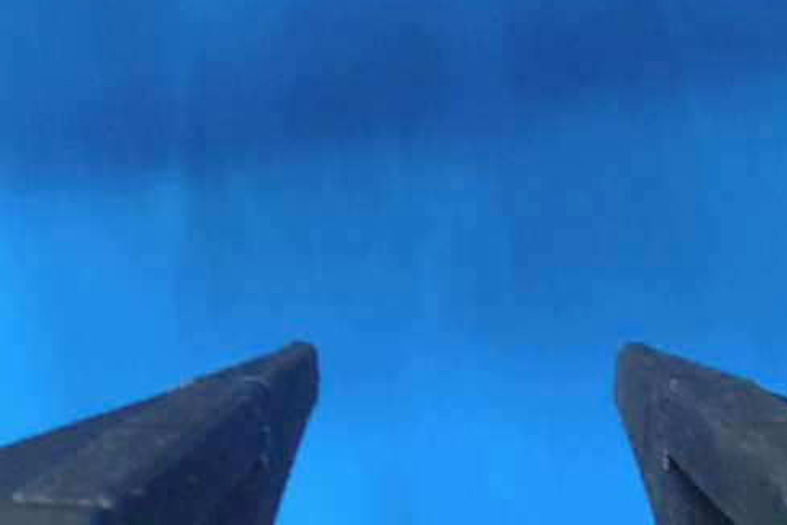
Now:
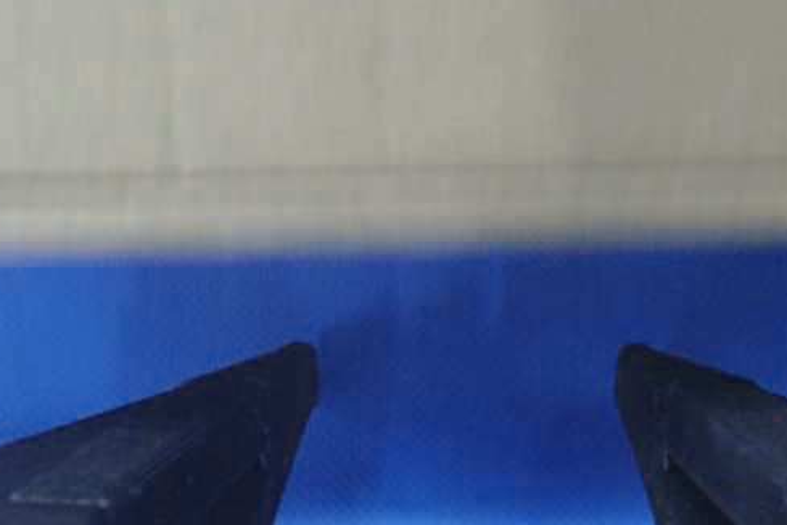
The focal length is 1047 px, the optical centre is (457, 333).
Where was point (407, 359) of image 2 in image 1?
[367, 14]
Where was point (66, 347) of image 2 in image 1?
[61, 36]
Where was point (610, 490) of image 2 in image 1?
[571, 121]
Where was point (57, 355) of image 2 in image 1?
[53, 44]
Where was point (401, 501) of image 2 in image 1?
[378, 153]
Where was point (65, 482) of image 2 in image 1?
on the gripper
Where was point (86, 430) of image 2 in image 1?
on the gripper
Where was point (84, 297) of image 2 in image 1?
out of view
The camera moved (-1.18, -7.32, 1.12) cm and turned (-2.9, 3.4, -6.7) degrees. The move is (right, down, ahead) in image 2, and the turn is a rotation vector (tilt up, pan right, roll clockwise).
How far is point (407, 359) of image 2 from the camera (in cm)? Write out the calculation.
In image 1: (367, 14)
Lens distortion: small
With the camera's turn undone = (367, 14) rotated by (2.9, -3.4, 6.7) degrees = (344, -59)
Parallax in y = -59 - 359 = -418 px
Pixels from centre = -59 - 333 = -392 px
Depth = (focal length * move down - pixels from centre * move ahead) / parallax = (1047 * (-7.32) - (-392) * 1.12) / (-418) = (-7664.04 - (-439.04)) / (-418) = -7225 / (-418) = 17.3 cm
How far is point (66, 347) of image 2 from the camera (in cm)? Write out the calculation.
In image 1: (61, 36)
Lens distortion: small
With the camera's turn undone = (61, 36) rotated by (2.9, -3.4, 6.7) degrees = (23, -80)
Parallax in y = -80 - 347 = -427 px
Pixels from centre = -80 - 333 = -413 px
Depth = (focal length * move down - pixels from centre * move ahead) / parallax = (1047 * (-7.32) - (-413) * 1.12) / (-427) = (-7664.04 - (-462.56)) / (-427) = -7201.48 / (-427) = 16.9 cm
